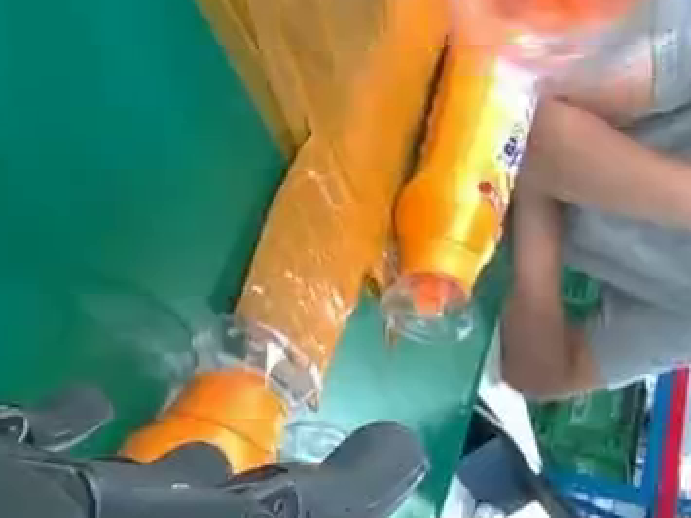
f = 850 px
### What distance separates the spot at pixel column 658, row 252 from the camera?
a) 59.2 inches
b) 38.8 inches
b) 38.8 inches

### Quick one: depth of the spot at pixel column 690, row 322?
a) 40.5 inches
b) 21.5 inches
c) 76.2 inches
a) 40.5 inches

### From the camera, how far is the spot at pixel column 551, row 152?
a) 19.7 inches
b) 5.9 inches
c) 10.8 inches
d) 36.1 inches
d) 36.1 inches

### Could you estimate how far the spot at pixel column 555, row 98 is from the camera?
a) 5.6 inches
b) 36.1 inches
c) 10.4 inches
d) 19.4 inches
b) 36.1 inches

